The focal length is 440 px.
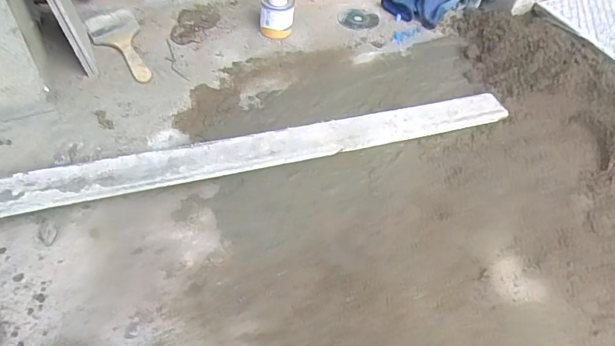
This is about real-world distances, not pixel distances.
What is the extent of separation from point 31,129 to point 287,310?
48.6 centimetres

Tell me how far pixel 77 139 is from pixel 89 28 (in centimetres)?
26.2

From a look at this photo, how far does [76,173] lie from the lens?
2.019ft

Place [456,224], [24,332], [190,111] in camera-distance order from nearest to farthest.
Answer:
1. [24,332]
2. [456,224]
3. [190,111]

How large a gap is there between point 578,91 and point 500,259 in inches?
15.65

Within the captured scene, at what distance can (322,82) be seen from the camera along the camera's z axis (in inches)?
32.71

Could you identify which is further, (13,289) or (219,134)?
(219,134)

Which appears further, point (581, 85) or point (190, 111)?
point (581, 85)

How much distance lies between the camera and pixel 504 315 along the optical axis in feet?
1.99

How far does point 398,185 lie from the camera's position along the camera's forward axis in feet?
2.37

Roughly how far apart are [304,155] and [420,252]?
22.7cm

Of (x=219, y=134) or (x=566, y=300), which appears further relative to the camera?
(x=219, y=134)

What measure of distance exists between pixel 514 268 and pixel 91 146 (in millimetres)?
667

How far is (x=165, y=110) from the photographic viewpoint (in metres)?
0.74

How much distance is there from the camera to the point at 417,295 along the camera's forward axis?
0.61 meters

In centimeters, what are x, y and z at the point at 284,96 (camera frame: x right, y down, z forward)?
(-4.3, -13.9, 80.4)

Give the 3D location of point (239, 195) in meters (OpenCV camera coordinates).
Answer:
(-0.107, 0.035, 0.684)

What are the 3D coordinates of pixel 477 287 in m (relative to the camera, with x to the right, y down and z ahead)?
(0.236, 0.160, 0.626)

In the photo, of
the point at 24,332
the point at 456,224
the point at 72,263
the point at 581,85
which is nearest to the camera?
the point at 24,332

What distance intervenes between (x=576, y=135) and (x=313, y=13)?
0.56 metres

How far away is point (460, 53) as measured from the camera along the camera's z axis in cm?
91.9

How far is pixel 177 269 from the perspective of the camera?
592 millimetres

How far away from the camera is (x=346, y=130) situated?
74.3cm
